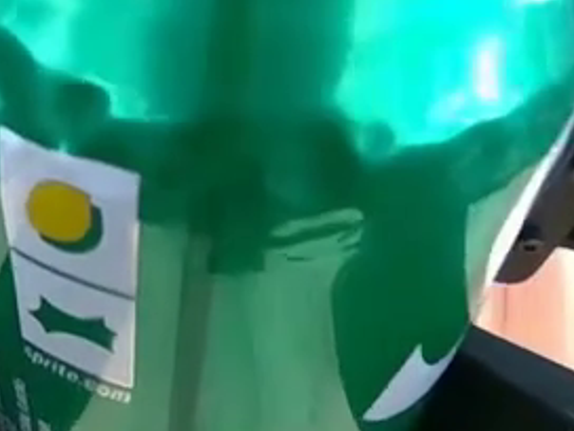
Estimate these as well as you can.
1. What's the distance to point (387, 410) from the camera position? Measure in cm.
about 7.7 centimetres
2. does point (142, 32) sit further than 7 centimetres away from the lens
no
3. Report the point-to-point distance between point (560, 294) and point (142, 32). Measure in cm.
about 42.0 centimetres
